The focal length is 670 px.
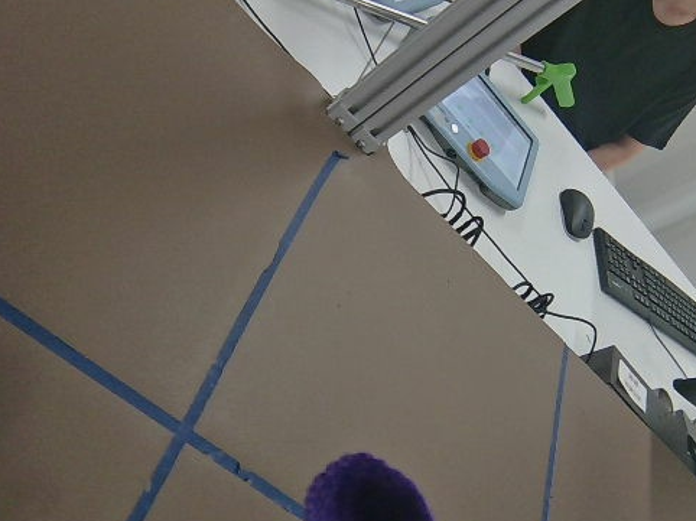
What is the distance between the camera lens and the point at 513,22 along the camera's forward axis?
0.58m

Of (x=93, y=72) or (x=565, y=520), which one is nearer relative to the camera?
(x=93, y=72)

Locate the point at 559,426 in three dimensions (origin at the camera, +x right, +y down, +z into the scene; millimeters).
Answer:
(253, 199, 782)

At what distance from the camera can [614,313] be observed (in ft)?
4.00

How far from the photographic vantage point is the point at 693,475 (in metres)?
0.98

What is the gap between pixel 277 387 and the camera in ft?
1.76

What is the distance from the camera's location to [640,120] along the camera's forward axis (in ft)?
5.40

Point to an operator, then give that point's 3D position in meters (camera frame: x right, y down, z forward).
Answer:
[649,29], at (0.697, -0.536, 1.542)

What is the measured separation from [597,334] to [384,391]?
0.66m

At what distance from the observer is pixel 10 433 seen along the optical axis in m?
0.40

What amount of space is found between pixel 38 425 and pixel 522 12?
48.6cm

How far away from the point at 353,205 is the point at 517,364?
0.28 m

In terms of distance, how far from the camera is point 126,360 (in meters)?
0.46

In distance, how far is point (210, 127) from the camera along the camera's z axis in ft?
1.96

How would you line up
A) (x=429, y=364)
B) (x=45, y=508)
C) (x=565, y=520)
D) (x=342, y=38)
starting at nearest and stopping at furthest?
1. (x=45, y=508)
2. (x=429, y=364)
3. (x=565, y=520)
4. (x=342, y=38)

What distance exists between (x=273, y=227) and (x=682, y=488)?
73.4 centimetres

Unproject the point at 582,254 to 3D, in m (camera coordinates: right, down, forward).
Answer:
(0.435, -0.011, 1.224)

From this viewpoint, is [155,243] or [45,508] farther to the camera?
[155,243]
